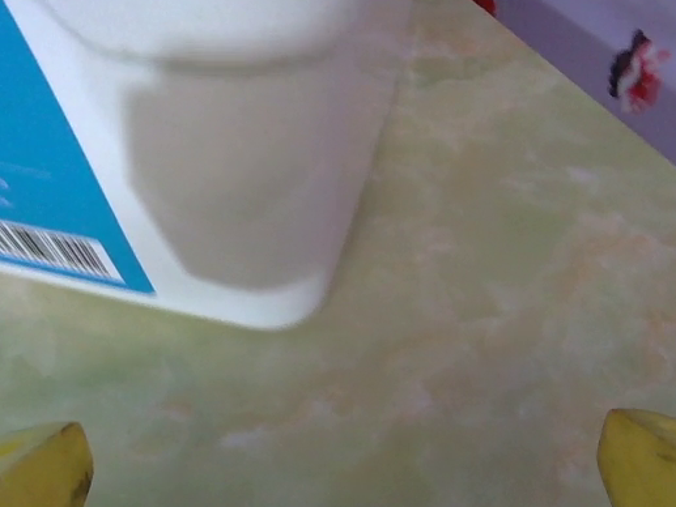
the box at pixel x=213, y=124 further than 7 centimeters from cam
yes
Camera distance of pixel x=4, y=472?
~7.2 centimeters
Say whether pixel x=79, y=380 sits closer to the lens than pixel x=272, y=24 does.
no
